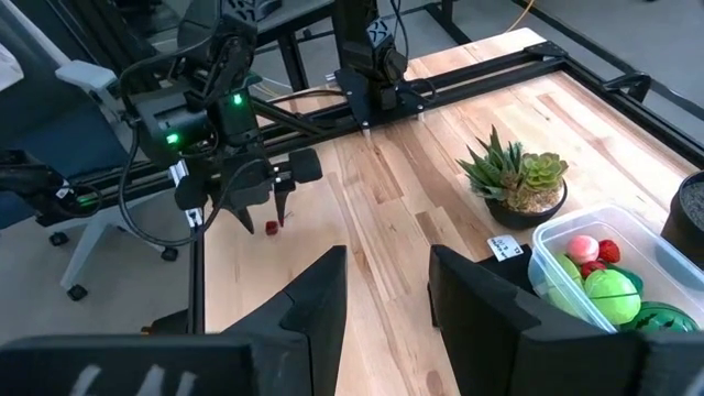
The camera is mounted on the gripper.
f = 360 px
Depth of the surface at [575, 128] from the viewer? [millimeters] 602 millimeters
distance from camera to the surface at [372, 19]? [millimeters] 534 millimeters
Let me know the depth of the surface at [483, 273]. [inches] 3.3 inches
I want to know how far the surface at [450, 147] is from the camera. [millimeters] 610 millimeters
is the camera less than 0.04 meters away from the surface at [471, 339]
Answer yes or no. no
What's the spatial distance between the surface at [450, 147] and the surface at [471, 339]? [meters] 0.562 meters
